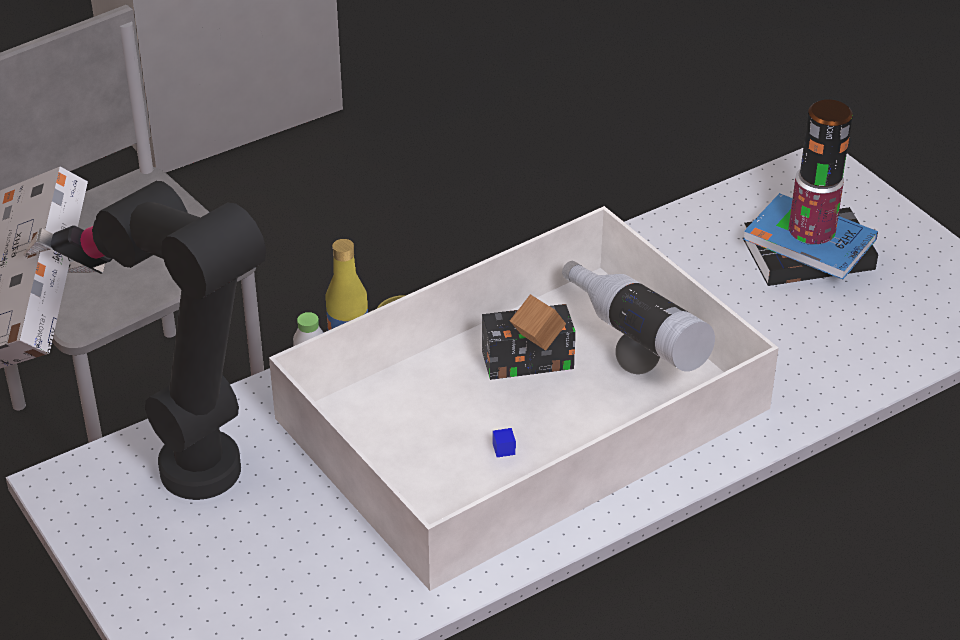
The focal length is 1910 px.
**How far does the camera sit from the can at (814, 211)? Give it in centimetres. Roughly is fine. Format: JSON**
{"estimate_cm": 294}

**How far does the camera sit from the cube at (538, 322)? Give it in centimetres. Roughly is fine. Format: JSON**
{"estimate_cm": 272}

**How far does the camera sit from the box at (521, 351)? Give it in centimetres. Roughly is fine. Format: JSON**
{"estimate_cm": 280}

**How far does the camera sit from the bottle at (646, 317)? Give it in centimetres. Roughly is fine. Format: JSON**
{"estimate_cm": 271}

**How far does the camera sit from the spot at pixel (885, 175)? Give it in centimetres. Roughly is fine. Format: JSON**
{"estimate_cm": 475}

**How far does the camera sit from the spot at pixel (273, 381)? Give it in centimetres. Roughly is fine. Format: JSON**
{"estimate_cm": 271}

**I'm trying to figure out how much farther back the spot at pixel (438, 262) is than the spot at pixel (147, 433). Any idea? Give it in centimetres. Roughly is fine. Format: JSON**
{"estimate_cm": 175}

**Determine whether the spot at pixel (240, 414) is located at a distance greater than 640 cm from the camera. Format: JSON**
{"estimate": false}

